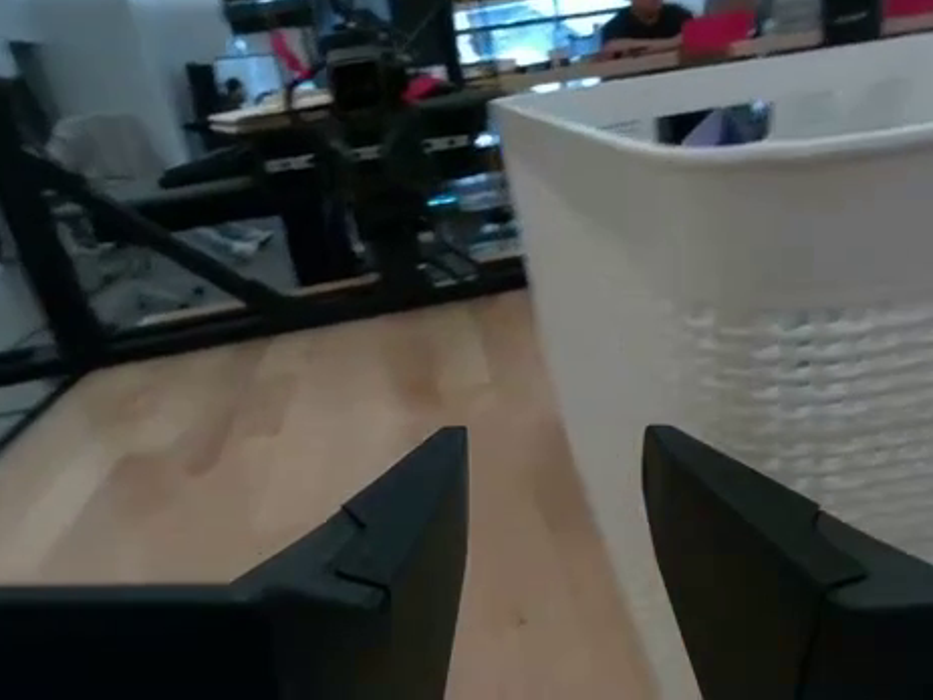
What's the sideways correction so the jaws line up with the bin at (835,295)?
right 42 millimetres

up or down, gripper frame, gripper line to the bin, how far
up 27 millimetres

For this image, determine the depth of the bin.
101 millimetres

